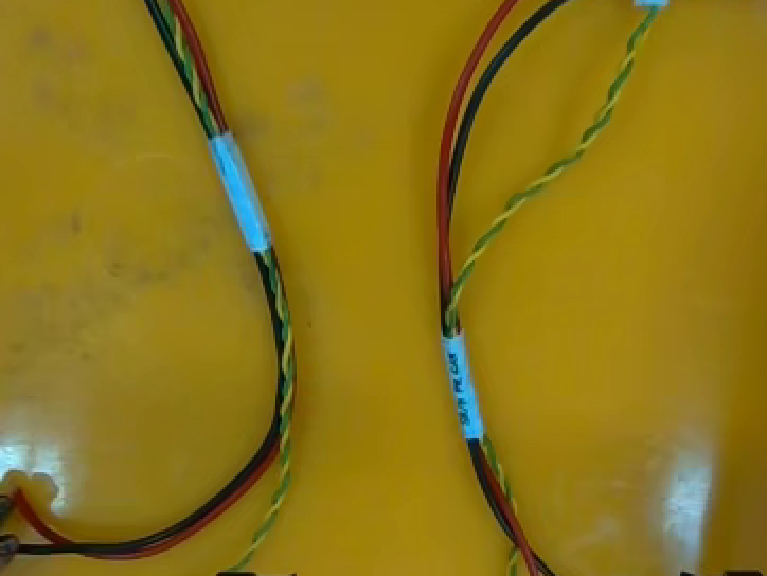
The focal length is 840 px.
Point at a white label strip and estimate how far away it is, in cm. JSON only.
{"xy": [227, 157], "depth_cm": 15.6}
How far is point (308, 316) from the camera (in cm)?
17.1
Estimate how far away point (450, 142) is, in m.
0.161
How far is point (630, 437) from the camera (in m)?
0.185
